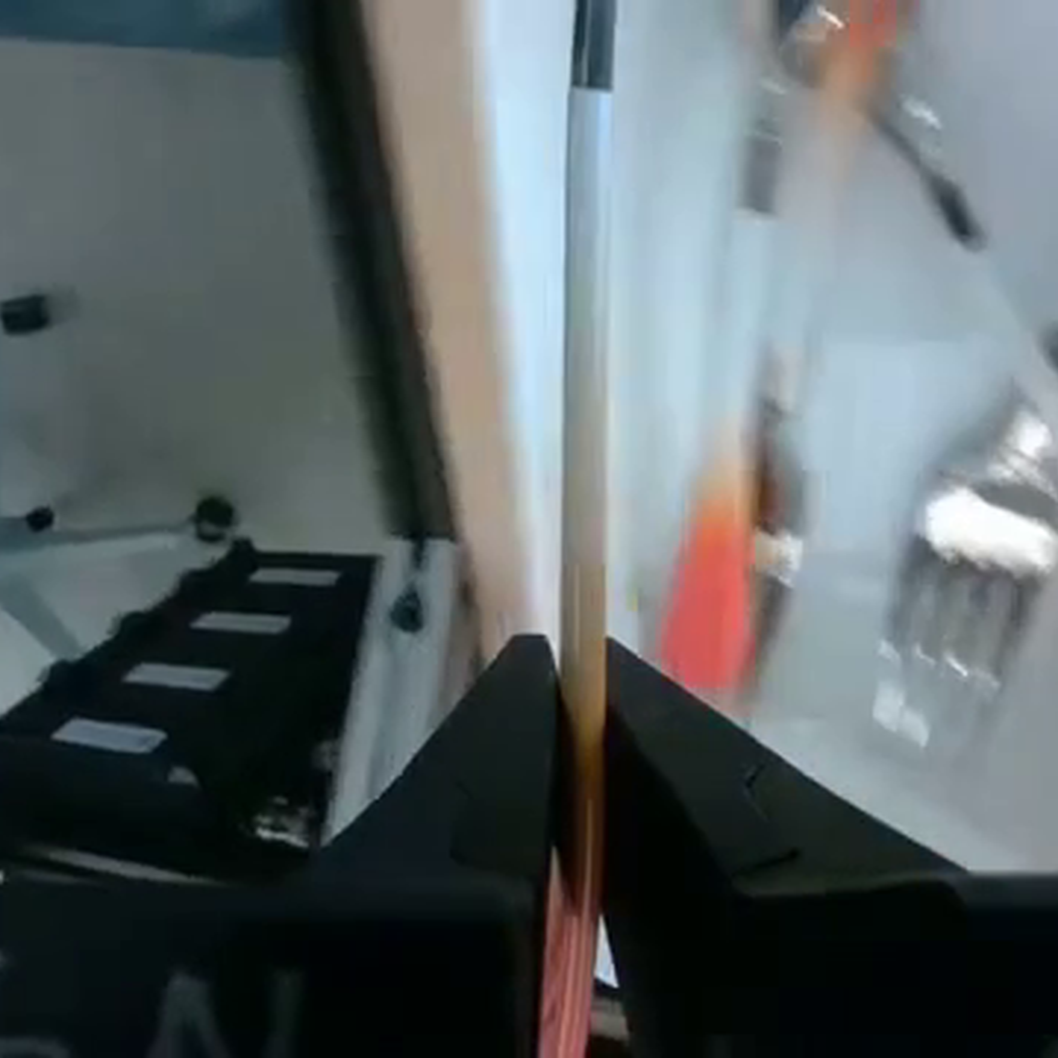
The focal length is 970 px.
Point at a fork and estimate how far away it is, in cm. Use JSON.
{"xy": [983, 553], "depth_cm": 17.2}
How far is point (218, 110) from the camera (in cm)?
110.5
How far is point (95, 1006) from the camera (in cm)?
3.5
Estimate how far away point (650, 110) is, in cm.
16.6
